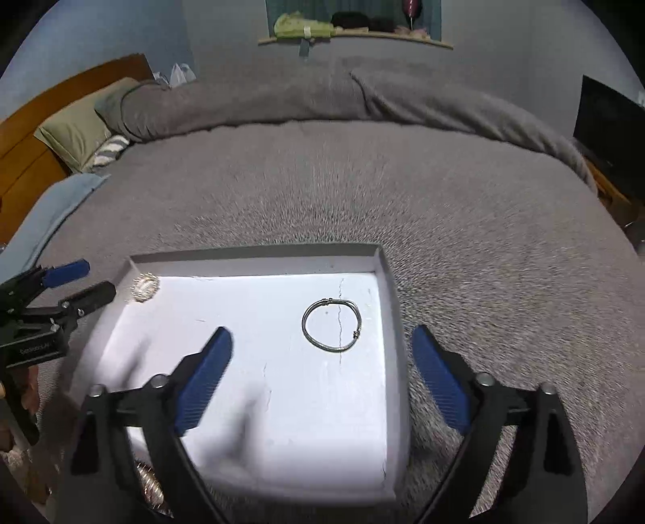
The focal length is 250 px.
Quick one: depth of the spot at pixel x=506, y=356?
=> Roughly 14.9 cm.
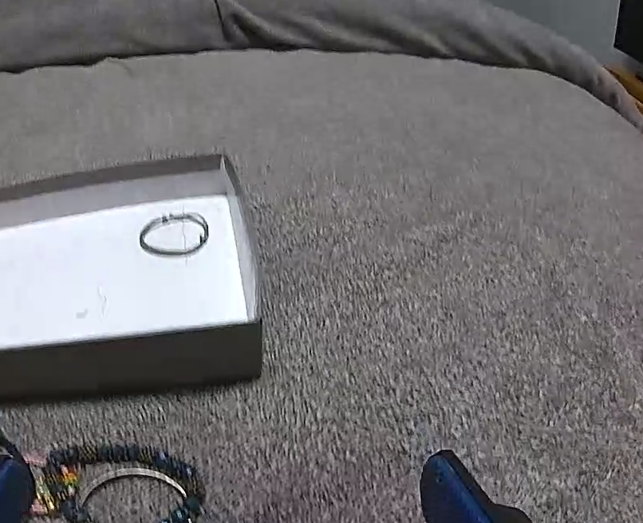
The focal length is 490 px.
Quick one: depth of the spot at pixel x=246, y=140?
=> Roughly 46.5 cm.
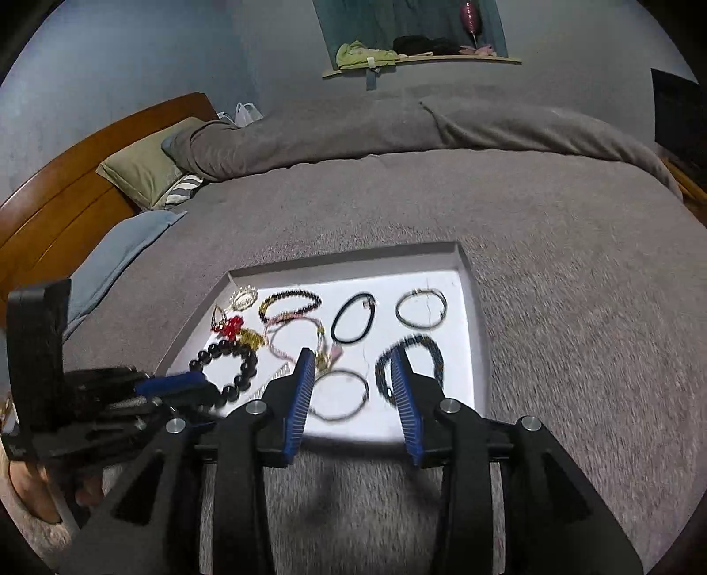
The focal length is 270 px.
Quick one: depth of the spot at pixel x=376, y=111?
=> Roughly 69.7 cm.
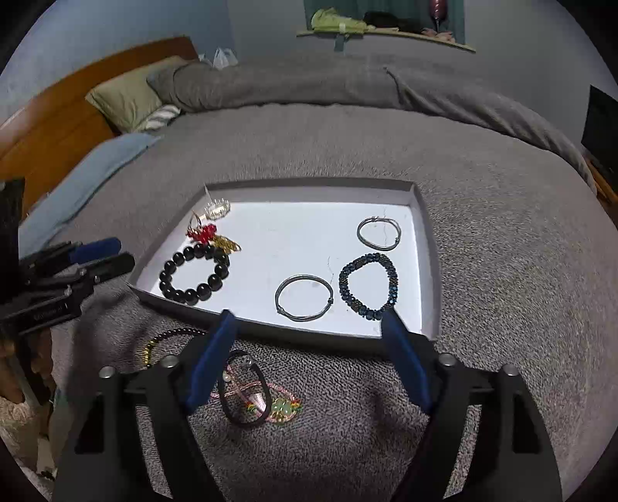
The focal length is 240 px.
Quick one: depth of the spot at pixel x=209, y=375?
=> Roughly 7.2 cm.
